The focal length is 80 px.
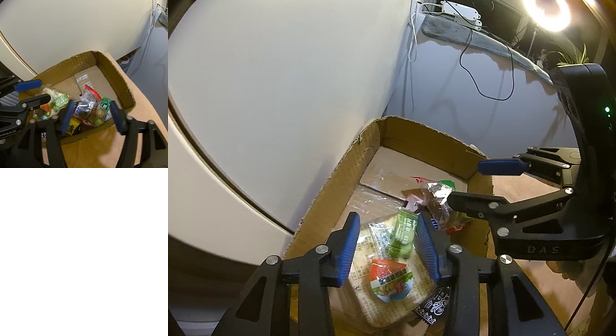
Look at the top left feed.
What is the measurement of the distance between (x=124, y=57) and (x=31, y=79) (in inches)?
24.16

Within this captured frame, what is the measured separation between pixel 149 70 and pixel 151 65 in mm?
57

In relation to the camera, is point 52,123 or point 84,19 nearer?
point 52,123

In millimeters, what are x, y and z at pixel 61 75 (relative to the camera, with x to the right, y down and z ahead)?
(-66, -23, 229)

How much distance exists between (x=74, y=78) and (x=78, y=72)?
20 mm

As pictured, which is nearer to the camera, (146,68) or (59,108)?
(59,108)

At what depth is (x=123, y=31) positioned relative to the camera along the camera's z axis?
25.0 centimetres

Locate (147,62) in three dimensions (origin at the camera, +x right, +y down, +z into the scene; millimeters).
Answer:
(501, -171, 472)

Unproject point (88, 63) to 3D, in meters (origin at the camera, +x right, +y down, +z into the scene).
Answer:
(0.012, -0.062, 0.232)

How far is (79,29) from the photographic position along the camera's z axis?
6.99 inches

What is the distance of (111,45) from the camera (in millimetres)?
296

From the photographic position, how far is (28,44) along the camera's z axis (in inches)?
5.34

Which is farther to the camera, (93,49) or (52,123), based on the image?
(93,49)

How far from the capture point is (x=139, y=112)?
16.6 centimetres

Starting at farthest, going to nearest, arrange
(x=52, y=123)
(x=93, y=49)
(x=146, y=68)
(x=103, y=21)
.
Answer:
(x=146, y=68) → (x=93, y=49) → (x=103, y=21) → (x=52, y=123)

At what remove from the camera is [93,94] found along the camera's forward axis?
0.565 feet

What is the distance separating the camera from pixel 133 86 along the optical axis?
0.656 feet

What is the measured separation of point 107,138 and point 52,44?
27.0 centimetres

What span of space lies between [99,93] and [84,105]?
66mm

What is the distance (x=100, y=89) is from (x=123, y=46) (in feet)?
0.960

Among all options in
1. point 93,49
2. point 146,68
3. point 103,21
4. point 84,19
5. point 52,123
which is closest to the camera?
point 52,123

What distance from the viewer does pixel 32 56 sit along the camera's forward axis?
0.164m

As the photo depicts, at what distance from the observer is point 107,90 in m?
0.207
